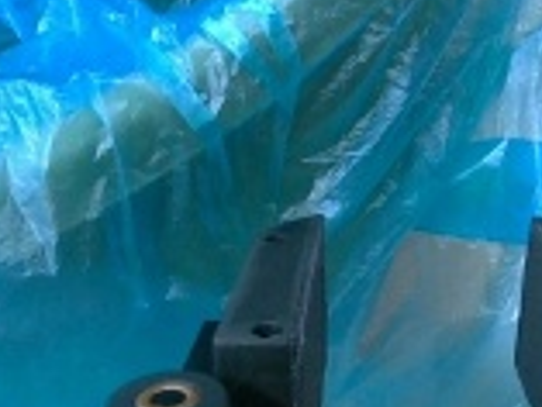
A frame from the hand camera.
If I'm looking through this camera, how far away is the surface at x=271, y=298?
79 millimetres.
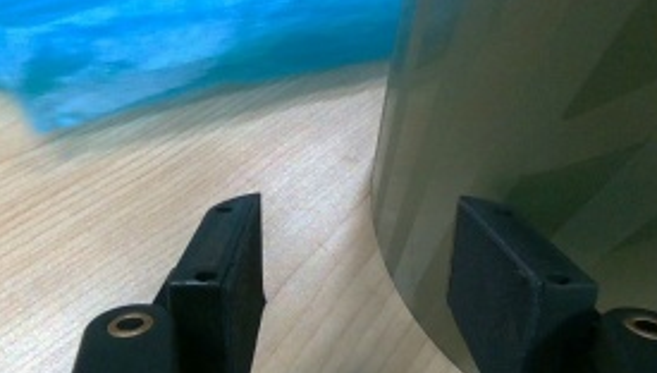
If I'm looking through this camera, how far away is the surface at x=543, y=190?
93 millimetres.
